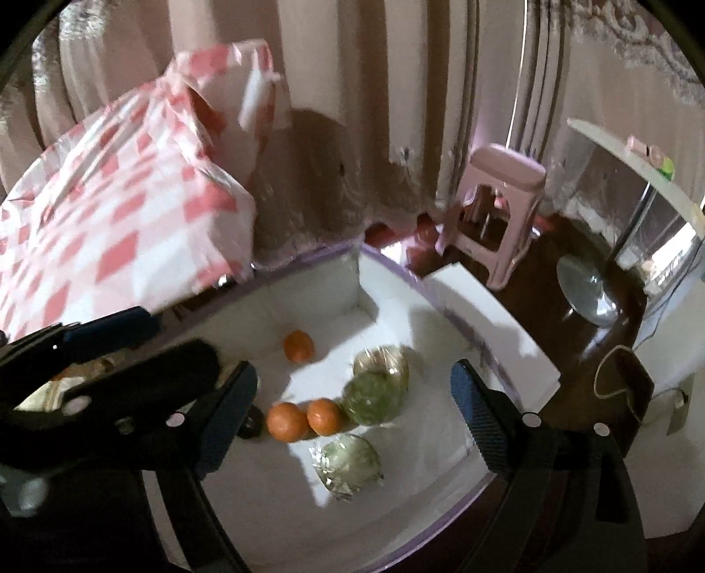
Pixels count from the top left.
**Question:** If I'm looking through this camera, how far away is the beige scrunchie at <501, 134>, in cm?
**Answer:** This photo doesn't show any beige scrunchie.

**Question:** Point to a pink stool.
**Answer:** <498, 211>

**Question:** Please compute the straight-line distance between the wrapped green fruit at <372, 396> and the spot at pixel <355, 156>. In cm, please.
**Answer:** 70.2 centimetres

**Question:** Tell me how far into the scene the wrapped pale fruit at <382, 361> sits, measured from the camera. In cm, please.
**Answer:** 27.7 centimetres

